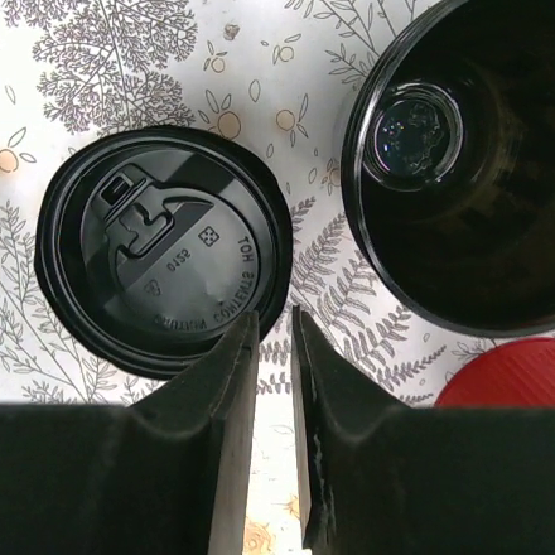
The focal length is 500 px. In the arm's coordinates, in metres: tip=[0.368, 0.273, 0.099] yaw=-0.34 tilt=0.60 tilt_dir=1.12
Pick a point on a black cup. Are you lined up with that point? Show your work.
Black cup: at (512, 167)
Where the gripper would land if lowered straight down: (269, 290)
Gap right in the image ~ 0.093 m
Gap up in the image ~ 0.041 m
Image right, in the arm's axes = (cos(yaw), sin(yaw)) = (cos(-0.34), sin(-0.34)) = (0.943, -0.333)
Image up, in the arm's axes = (-sin(yaw), cos(yaw)) = (0.333, 0.943)
Move = gap right * image right + gap up * image up = 0.093 * (0.943, -0.333) + 0.041 * (0.333, 0.943) = (0.101, 0.008) m
Goal = tip + move = (0.368, 0.273) + (0.101, 0.008) = (0.469, 0.281) m
Distance to move = sqrt(0.101**2 + 0.008**2) = 0.101 m
Lined up (within 0.02 m)? 0.101 >= 0.02, so no
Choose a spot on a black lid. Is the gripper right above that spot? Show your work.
Black lid: at (165, 230)
Where the gripper would land if lowered straight down: (269, 290)
Gap right in the image ~ -0.038 m
Gap up in the image ~ 0.020 m
Image right, in the arm's axes = (cos(yaw), sin(yaw)) = (cos(-0.34), sin(-0.34)) = (0.943, -0.333)
Image up, in the arm's axes = (-sin(yaw), cos(yaw)) = (0.333, 0.943)
Move = gap right * image right + gap up * image up = -0.038 * (0.943, -0.333) + 0.020 * (0.333, 0.943) = (-0.029, 0.032) m
Goal = tip + move = (0.368, 0.273) + (-0.029, 0.032) = (0.339, 0.305) m
Distance to move = sqrt((-0.029)**2 + 0.032**2) = 0.043 m
Lined up (within 0.02 m)? 0.043 >= 0.02, so no
